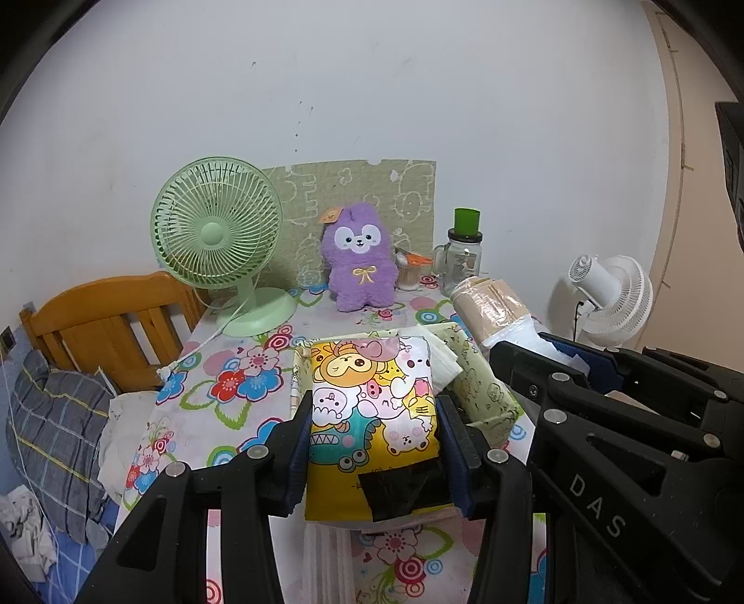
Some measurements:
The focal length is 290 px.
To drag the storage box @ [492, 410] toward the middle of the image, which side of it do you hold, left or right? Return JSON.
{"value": "left"}
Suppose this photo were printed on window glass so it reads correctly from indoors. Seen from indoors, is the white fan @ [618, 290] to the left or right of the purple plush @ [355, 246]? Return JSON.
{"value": "right"}
